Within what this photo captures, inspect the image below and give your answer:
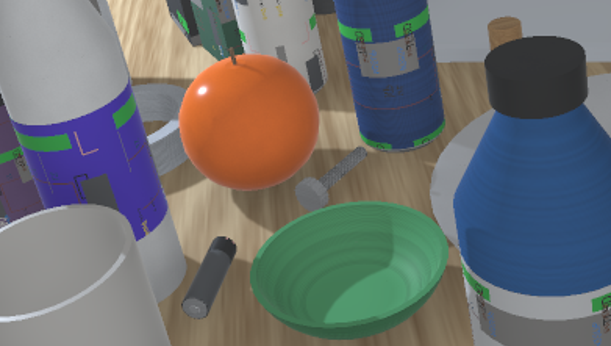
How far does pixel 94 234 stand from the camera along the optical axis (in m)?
0.452

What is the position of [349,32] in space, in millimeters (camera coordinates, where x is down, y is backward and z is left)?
(-81, -549, -25)

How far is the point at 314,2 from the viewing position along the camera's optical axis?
0.787 m

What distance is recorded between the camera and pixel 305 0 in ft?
2.091

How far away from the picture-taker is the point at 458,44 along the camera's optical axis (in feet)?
2.198

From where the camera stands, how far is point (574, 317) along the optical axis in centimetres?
30.8

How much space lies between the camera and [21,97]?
44.0 cm

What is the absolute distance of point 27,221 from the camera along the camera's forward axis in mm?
447

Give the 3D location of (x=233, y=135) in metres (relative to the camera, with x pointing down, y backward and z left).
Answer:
(-0.021, -0.533, 0.040)

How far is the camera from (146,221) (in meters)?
0.486

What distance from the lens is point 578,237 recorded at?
29.4cm
